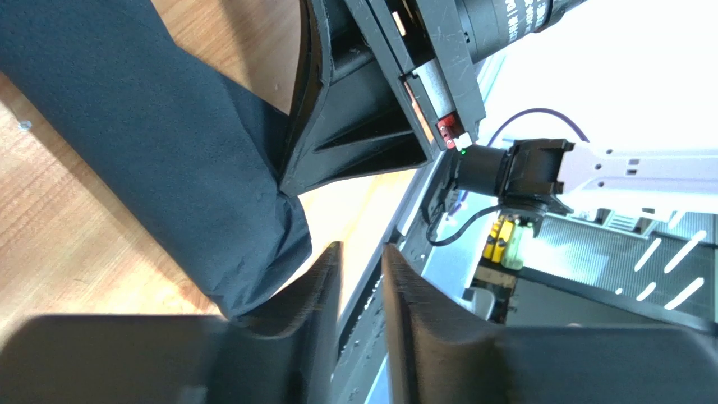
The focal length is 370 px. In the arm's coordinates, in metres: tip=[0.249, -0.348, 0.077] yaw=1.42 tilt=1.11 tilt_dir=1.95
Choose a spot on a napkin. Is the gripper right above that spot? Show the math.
Napkin: at (168, 168)
Going straight down, the gripper lands at: (247, 216)
Offset right in the image ≈ -0.035 m
Offset up in the image ≈ 0.034 m
Image right, in the arm's axes = (cos(yaw), sin(yaw)) = (cos(1.42), sin(1.42)) = (0.150, 0.989)
Image up, in the arm's axes = (-sin(yaw), cos(yaw)) = (-0.989, 0.150)
Move = offset right × image right + offset up × image up = -0.035 × (0.150, 0.989) + 0.034 × (-0.989, 0.150) = (-0.039, -0.030) m
Goal = tip + move = (0.249, -0.348) + (-0.039, -0.030) = (0.210, -0.378) m
Length of the move = √((-0.039)² + (-0.030)²) = 0.049 m
Lined up (within 0.02 m)? 0.049 ≥ 0.02, so no
